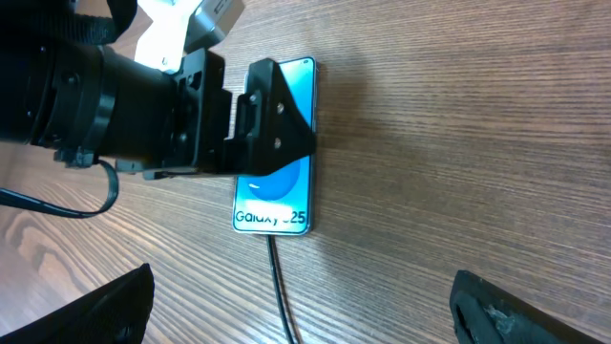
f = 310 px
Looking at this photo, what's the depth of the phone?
approximately 23.9 cm

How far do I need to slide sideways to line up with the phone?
2.4 cm left

